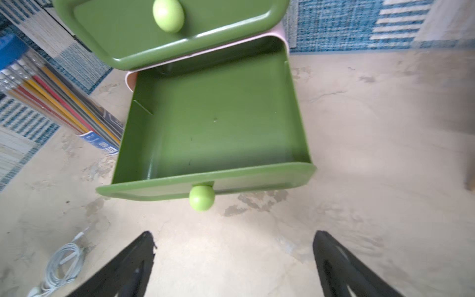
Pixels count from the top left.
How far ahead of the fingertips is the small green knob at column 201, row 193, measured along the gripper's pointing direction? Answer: 0.055 metres
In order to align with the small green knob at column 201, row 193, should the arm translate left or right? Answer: Left
